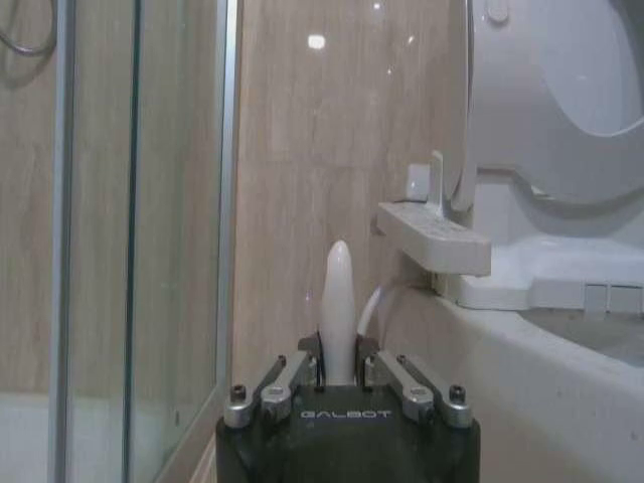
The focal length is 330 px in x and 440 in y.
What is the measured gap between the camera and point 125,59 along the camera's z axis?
0.377 meters

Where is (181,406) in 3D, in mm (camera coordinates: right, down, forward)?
(-278, 221, 617)

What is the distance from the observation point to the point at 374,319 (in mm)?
625

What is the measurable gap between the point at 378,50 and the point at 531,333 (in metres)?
0.618

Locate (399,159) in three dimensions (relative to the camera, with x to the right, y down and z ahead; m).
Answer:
(0.172, -0.164, 0.769)

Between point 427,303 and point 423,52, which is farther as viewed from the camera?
point 423,52

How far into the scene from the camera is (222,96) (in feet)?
2.337

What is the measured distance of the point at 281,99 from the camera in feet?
2.452

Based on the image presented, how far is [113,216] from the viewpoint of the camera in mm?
386

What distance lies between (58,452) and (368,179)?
63.0cm

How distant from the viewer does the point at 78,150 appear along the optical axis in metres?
0.319

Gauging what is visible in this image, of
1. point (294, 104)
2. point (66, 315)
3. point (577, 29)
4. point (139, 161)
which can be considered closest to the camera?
point (66, 315)

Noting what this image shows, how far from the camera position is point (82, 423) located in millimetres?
357

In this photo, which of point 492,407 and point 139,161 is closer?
point 492,407

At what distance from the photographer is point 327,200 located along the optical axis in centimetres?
74.3

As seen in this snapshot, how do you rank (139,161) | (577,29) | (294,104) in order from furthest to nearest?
(294,104) > (577,29) > (139,161)

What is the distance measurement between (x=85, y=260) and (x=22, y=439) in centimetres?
59.8

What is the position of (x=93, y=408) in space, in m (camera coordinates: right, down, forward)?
(-0.275, 0.137, 0.377)

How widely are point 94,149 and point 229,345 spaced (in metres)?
0.440

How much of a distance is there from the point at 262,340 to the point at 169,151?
348 mm

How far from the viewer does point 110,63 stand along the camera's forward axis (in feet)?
1.149

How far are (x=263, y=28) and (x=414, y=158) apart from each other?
0.422 m
